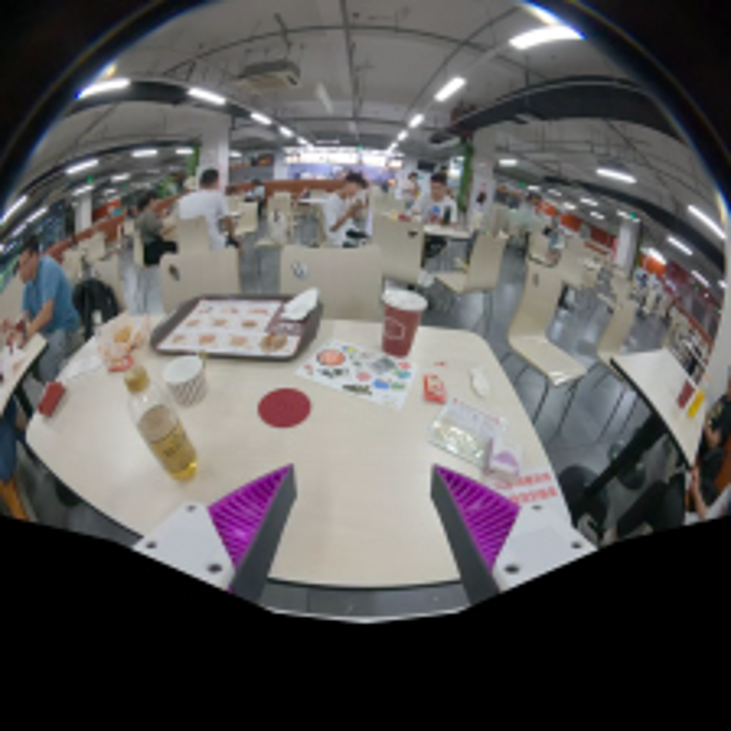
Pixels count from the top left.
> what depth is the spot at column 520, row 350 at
Roughly 130.3 centimetres
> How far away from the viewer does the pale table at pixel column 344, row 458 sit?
Roughly 39.5 centimetres
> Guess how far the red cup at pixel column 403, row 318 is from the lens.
Roughly 54.7 centimetres
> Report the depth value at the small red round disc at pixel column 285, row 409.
Roughly 45.7 centimetres
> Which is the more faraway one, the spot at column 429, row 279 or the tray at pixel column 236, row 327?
The spot at column 429, row 279
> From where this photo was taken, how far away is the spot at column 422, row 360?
Roughly 61.0 centimetres
